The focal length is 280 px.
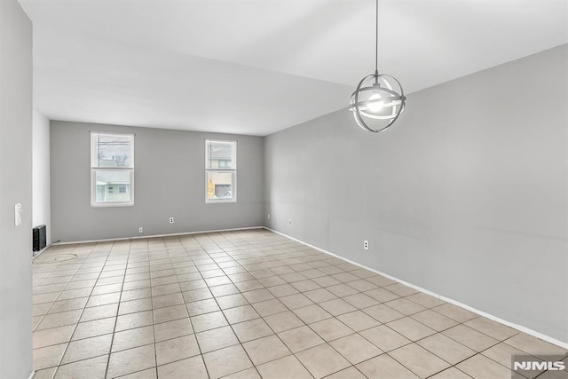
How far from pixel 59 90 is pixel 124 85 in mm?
1003

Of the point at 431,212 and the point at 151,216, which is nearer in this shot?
the point at 431,212

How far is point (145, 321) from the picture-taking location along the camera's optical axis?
2639 millimetres

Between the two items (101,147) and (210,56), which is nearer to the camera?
(210,56)

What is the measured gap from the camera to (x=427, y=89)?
3.34 metres

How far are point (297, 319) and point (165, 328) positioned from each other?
1.19 m

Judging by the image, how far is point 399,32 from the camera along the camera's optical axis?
7.06 ft

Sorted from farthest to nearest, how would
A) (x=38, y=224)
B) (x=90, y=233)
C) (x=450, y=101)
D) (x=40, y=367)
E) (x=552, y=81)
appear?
(x=90, y=233) > (x=38, y=224) > (x=450, y=101) > (x=552, y=81) > (x=40, y=367)

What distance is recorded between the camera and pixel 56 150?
5.50 meters

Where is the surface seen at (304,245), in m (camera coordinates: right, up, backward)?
(0.41, -1.11, -5.64)

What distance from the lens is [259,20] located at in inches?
79.0

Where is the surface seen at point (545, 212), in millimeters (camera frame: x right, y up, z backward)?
(2194, -194, -2389)

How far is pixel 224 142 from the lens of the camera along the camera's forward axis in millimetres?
7051

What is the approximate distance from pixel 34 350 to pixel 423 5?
12.2ft

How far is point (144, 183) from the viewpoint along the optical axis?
621 centimetres

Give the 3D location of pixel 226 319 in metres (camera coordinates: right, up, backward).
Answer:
(-0.54, -1.23, -2.68)

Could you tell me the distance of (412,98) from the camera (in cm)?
352

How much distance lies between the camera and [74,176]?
5633 millimetres

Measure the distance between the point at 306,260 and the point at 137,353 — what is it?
9.45 ft

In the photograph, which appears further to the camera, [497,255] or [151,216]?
[151,216]

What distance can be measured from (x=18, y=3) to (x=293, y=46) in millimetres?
1835

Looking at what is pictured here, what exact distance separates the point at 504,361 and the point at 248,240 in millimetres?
4570

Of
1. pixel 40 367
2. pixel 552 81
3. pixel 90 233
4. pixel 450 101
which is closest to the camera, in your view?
pixel 40 367
